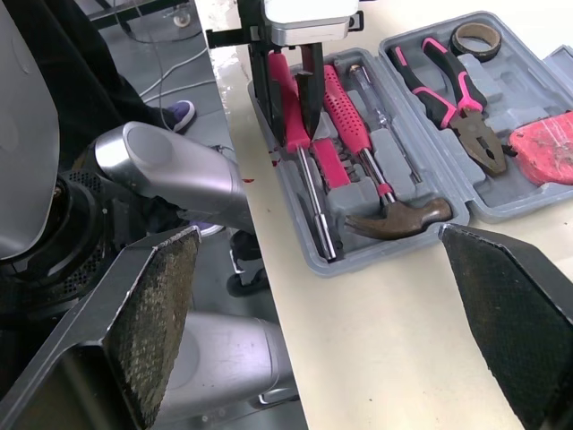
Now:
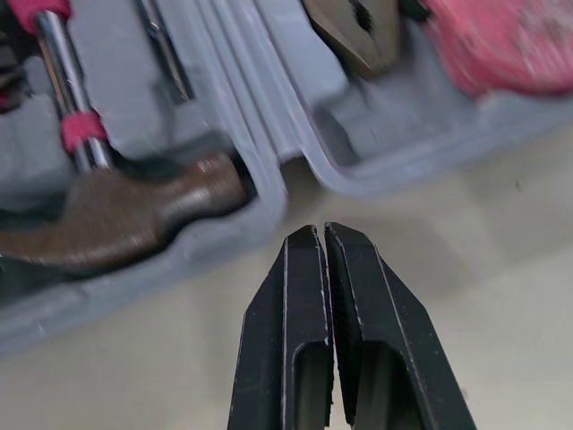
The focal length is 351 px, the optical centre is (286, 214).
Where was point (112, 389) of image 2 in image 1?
[391, 294]
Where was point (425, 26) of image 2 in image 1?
[514, 158]
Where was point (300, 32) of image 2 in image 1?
[466, 159]
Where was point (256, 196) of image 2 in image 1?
[457, 215]
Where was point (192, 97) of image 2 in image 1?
[421, 180]
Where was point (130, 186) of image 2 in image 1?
[408, 209]
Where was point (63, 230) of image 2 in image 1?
[385, 222]
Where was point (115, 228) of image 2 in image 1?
[405, 222]
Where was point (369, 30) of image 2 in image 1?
[493, 158]
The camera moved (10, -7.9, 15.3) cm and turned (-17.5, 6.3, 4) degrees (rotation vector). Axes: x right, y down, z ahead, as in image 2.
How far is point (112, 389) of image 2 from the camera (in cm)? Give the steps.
Same point in image 1: (391, 294)
Lens distortion: small
Corrected for the turn = (391, 294) rotated by (17.5, -6.3, -4) degrees = (350, 179)
Shift in x = 350 - 112 = 238 px
Pixels from centre = 350 - 286 = 64 px
Depth = (focal length * move right - pixels from centre * move ahead) / shift = (351 * 10 - 64 * 15.3) / 238 = (3510 - 979.2) / 238 = 2530.8 / 238 = 10.6 cm
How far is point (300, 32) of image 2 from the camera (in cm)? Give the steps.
Same point in image 1: (466, 159)
Lens distortion: small
Corrected for the turn = (466, 159) rotated by (17.5, -6.3, -4) degrees = (427, 33)
Shift in x = 427 - 300 = 127 px
Pixels from centre = 427 - 286 = 141 px
Depth = (focal length * move right - pixels from centre * move ahead) / shift = (351 * 10 - 141 * 15.3) / 127 = (3510 - 2157.3) / 127 = 1352.7 / 127 = 10.7 cm
